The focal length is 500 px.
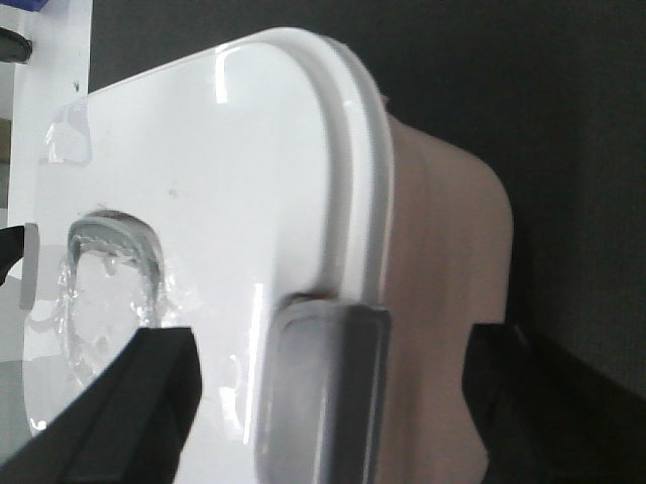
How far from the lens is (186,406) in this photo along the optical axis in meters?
0.10

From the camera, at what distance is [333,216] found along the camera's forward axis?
13.6cm

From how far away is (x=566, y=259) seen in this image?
23.9cm

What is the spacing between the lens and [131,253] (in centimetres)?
21.9

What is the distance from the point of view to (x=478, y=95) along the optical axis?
0.28 metres

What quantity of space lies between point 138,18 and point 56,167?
30.5 centimetres

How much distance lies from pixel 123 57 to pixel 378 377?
59.5cm

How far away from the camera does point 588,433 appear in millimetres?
72

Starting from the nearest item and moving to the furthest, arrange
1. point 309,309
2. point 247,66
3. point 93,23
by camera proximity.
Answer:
1. point 309,309
2. point 247,66
3. point 93,23

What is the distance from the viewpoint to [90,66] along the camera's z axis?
69.3 centimetres

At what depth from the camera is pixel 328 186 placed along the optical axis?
5.33 inches

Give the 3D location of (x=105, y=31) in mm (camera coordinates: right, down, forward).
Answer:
(-288, -255, 667)

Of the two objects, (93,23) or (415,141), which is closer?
(415,141)

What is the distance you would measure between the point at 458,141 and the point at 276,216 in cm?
17.1

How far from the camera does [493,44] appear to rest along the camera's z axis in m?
0.28

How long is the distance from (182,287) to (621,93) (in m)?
0.21

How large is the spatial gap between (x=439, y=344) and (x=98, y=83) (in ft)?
2.10

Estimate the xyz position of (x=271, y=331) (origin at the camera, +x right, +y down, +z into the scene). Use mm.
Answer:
(-15, 31, 146)

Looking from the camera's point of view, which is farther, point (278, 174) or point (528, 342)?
point (278, 174)

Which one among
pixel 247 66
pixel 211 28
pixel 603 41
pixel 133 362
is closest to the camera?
pixel 133 362

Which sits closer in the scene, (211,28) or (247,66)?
(247,66)

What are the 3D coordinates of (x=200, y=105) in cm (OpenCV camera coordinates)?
(-4.5, -4.4, 18.6)

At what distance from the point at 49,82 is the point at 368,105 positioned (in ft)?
2.61
